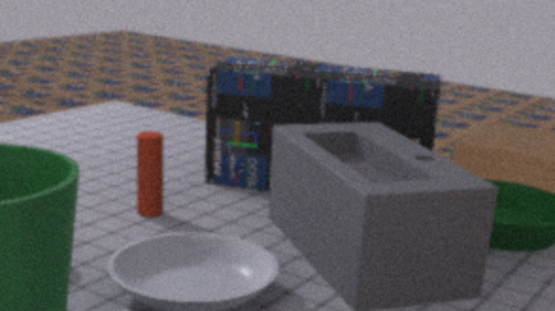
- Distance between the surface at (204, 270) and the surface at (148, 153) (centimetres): 11
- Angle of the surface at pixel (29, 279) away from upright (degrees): 7
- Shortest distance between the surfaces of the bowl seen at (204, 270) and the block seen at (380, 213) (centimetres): 3
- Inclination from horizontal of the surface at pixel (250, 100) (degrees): 90
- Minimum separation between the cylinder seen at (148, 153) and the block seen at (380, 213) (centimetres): 8
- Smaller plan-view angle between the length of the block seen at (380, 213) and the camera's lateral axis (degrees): 71
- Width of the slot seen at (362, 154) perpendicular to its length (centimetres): 4
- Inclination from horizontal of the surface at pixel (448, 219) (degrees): 90
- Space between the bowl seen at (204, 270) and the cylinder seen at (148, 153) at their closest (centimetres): 8
